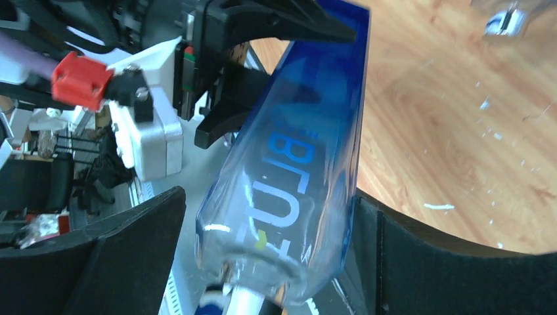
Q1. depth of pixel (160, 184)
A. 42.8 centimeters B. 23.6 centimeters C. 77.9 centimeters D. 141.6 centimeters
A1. C. 77.9 centimeters

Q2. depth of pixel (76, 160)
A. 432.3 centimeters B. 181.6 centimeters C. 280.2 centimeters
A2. C. 280.2 centimeters

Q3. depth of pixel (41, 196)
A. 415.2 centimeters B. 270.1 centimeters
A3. B. 270.1 centimeters

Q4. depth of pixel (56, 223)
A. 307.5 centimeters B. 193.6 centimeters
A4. A. 307.5 centimeters

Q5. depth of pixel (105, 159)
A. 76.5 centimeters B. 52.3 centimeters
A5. A. 76.5 centimeters

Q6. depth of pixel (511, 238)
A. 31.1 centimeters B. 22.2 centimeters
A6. A. 31.1 centimeters

